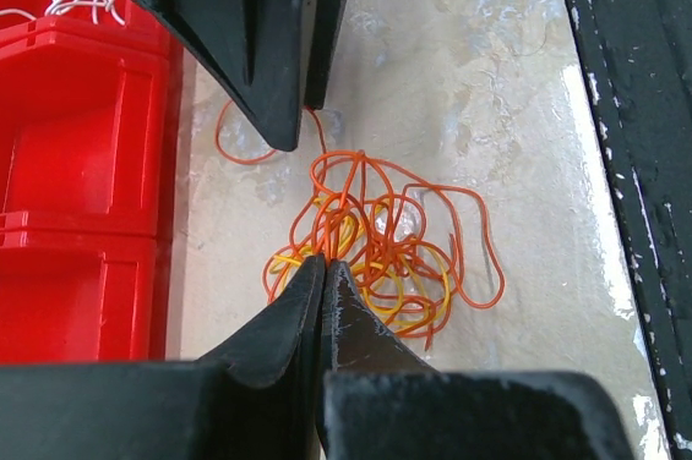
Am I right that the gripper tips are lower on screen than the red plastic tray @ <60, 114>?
Yes.

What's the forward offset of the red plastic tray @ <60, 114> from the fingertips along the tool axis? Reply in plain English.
The red plastic tray @ <60, 114> is 20.8 centimetres ahead.

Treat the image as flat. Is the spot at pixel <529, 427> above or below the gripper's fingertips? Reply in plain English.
The spot at pixel <529, 427> appears below the gripper's fingertips in the image.

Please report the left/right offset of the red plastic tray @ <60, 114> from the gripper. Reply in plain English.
Looks like 21.6 centimetres to the left.

